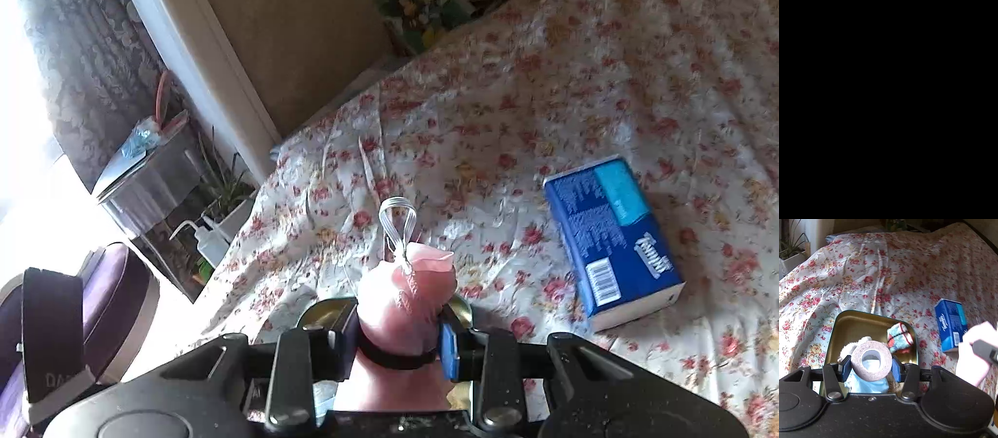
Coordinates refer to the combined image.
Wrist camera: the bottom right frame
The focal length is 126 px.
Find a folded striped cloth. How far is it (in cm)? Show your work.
Pixel: (898, 339)
Edges: (899, 322), (901, 353)
Apparent span = √((901 − 899)² + (353 − 322)²) = 31 px
Actual span ≈ 7.1 cm
Distance from the camera = focal length × actual span ÷ apparent span = 126 × 7.1 ÷ 31 = 28.9 cm
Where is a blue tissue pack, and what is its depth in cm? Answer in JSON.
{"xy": [951, 324], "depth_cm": 30.6}
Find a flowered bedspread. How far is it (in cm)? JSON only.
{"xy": [854, 277], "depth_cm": 34.2}
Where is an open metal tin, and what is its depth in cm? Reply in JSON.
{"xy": [844, 326], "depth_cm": 29.7}
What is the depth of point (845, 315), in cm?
29.7
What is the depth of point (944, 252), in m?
0.51
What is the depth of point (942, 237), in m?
0.53
